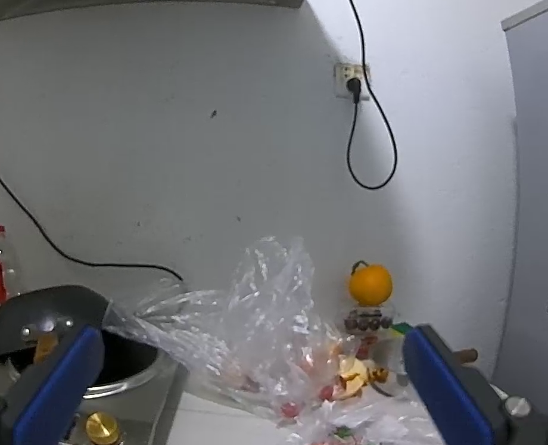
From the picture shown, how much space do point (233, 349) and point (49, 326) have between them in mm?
305

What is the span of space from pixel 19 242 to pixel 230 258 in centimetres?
52.8

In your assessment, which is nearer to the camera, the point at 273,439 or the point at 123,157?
the point at 273,439

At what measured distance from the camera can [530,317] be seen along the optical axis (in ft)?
2.156

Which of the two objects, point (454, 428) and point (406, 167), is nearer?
point (454, 428)

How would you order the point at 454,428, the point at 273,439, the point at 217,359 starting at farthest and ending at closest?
the point at 217,359
the point at 273,439
the point at 454,428

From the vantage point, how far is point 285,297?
1.850 ft

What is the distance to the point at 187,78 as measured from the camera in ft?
2.559

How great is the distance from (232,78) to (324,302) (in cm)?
57.5

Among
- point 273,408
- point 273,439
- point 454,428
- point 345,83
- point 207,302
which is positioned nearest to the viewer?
point 454,428

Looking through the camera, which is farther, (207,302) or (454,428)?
(207,302)

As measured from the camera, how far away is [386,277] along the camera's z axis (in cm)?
75.3

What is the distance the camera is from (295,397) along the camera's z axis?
1.738 feet

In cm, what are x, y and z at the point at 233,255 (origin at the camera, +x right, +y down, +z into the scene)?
(-9.1, 7.6, 82.4)

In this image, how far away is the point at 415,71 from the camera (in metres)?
0.868

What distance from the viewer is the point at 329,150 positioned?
843 mm

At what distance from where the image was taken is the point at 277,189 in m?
0.830

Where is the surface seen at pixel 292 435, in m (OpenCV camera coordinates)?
(0.031, 0.298, 0.451)

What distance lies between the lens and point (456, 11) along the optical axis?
2.887ft

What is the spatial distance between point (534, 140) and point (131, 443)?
0.914 metres

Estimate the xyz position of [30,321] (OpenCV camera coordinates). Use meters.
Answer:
(-0.400, 0.165, 0.488)

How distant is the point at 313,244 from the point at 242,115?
34.0cm

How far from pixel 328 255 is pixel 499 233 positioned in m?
0.557
